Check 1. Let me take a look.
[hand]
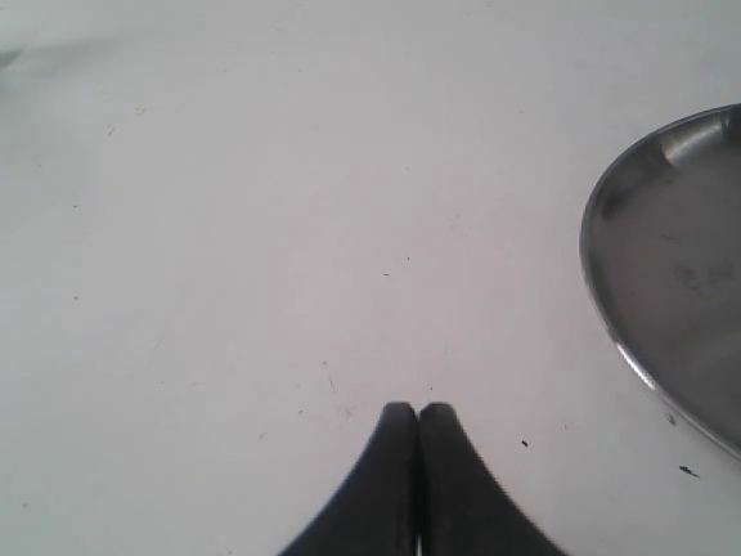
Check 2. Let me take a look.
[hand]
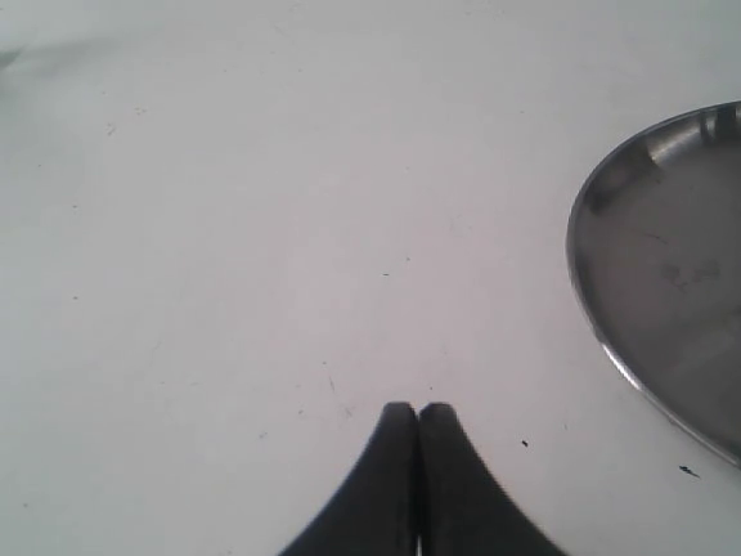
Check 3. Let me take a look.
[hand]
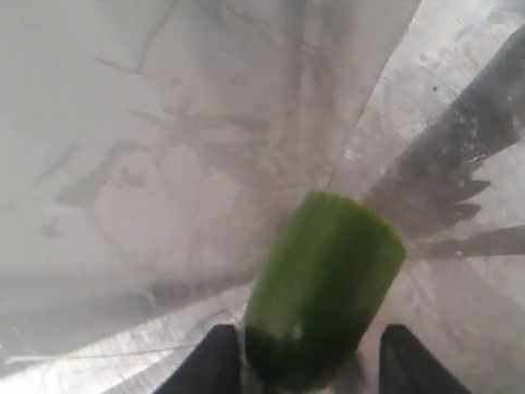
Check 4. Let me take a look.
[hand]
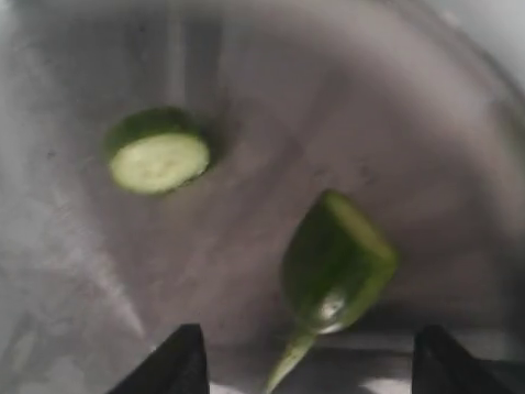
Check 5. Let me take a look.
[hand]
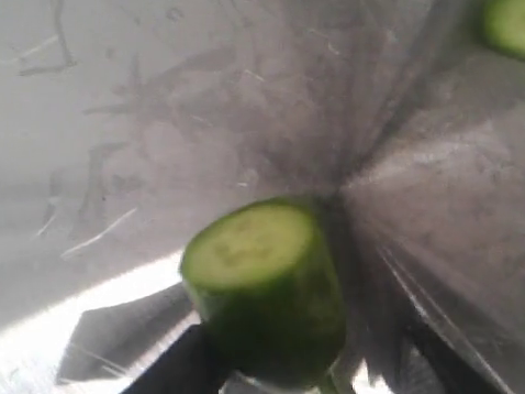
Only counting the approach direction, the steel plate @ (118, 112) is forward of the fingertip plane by 20mm.
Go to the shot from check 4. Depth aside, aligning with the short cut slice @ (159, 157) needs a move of 39mm left and 37mm up.
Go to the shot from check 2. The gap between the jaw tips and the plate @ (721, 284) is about 220mm.
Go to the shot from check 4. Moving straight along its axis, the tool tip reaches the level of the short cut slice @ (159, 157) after 38mm.
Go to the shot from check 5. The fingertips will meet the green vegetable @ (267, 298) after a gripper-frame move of 8mm left, 25mm up and 16mm back.
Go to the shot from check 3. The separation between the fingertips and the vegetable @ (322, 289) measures 18mm.
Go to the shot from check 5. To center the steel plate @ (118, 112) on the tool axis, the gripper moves 43mm left and 52mm up.
